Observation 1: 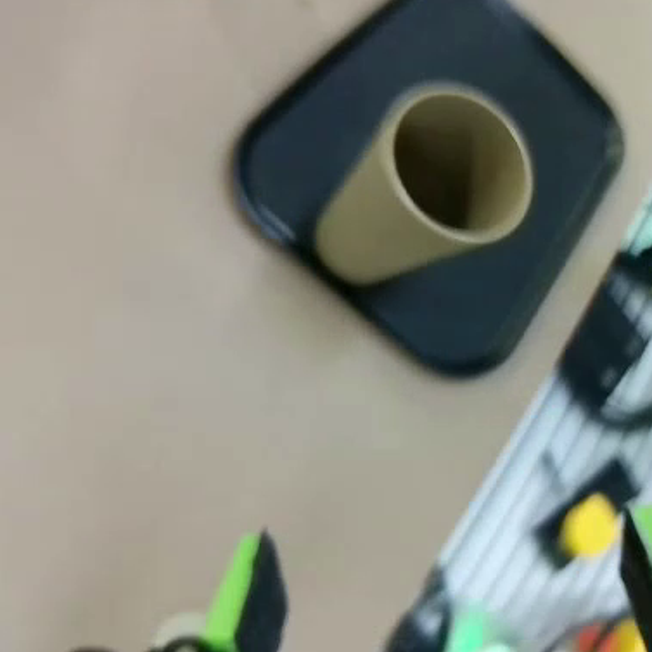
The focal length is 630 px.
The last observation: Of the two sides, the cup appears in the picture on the right.
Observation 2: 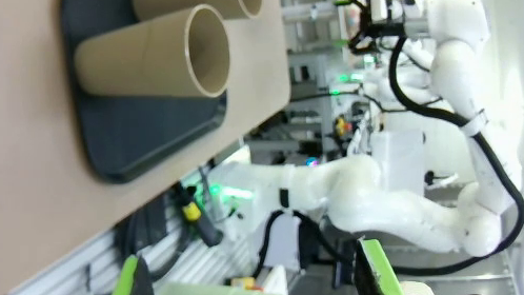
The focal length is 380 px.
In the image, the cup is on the left.
